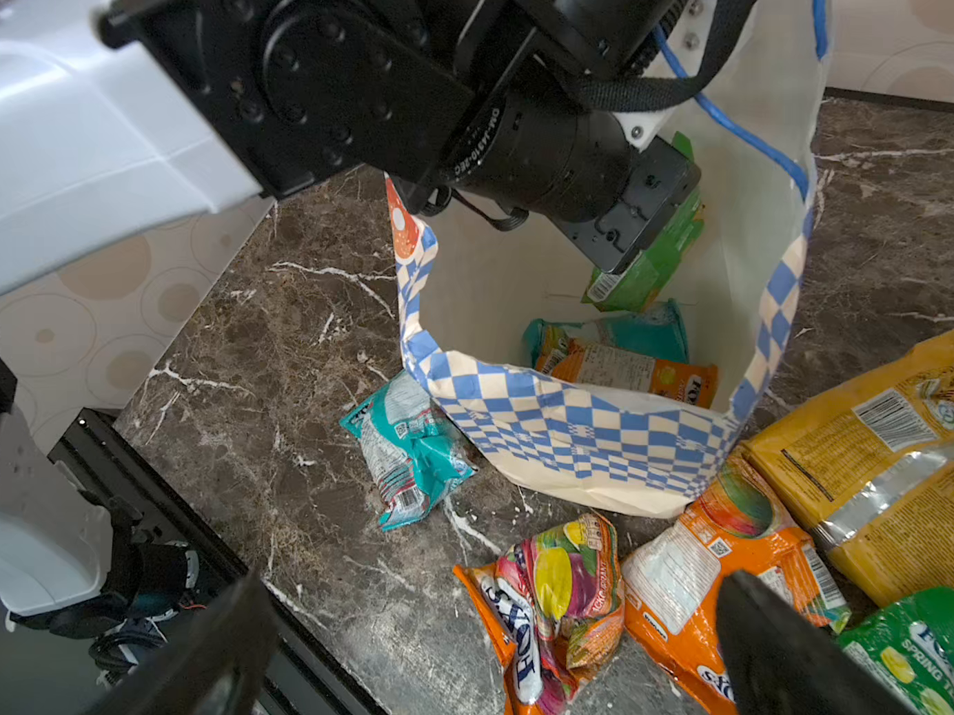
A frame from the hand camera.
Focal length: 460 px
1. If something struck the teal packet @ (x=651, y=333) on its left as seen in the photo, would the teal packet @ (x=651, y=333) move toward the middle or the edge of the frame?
the edge
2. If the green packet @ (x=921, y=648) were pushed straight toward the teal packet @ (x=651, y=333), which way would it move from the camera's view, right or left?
left
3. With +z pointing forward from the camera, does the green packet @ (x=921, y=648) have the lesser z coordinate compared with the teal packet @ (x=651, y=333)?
yes
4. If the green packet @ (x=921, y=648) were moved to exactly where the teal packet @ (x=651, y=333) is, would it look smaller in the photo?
yes
